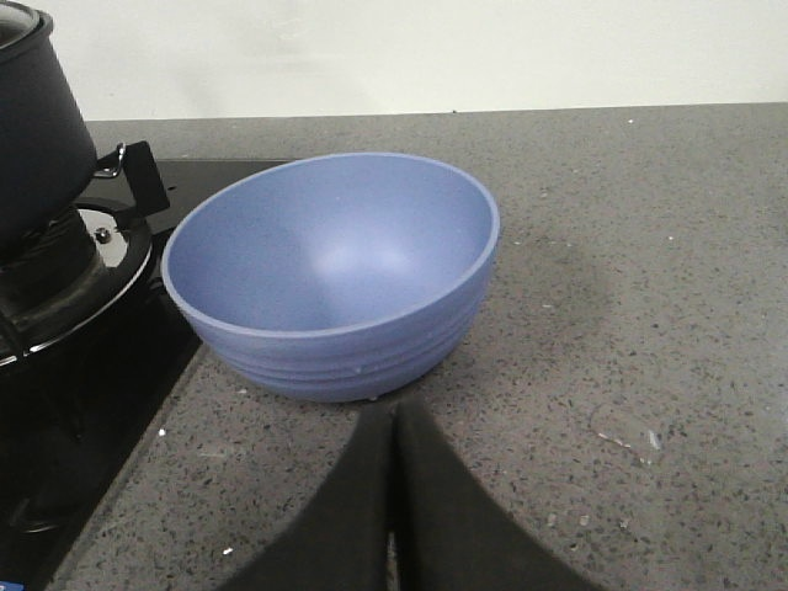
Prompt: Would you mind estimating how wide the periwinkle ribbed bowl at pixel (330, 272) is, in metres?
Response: 0.134

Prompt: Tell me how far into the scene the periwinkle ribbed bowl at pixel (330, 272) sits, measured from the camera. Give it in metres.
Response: 0.338

